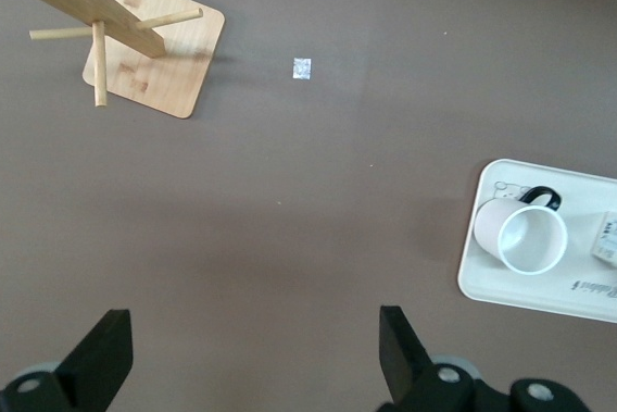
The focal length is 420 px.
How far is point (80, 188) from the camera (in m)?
0.610
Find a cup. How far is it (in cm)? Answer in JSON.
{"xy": [524, 234], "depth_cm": 63.9}
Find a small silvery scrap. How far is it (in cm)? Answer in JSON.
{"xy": [301, 65], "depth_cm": 60.8}
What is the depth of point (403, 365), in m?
0.118
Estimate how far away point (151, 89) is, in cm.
59.5
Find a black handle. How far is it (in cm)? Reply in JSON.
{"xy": [536, 191], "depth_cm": 61.0}
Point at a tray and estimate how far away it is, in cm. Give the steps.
Position in the image: (583, 288)
Opposite edges: (541, 310), (564, 171)
Apparent size = √((564 − 541)² + (310 − 171)²) = 141 px
True size ≈ 21.9 cm
Depth = focal length × true size ÷ apparent size = 420 × 21.9 ÷ 141 = 65.2 cm
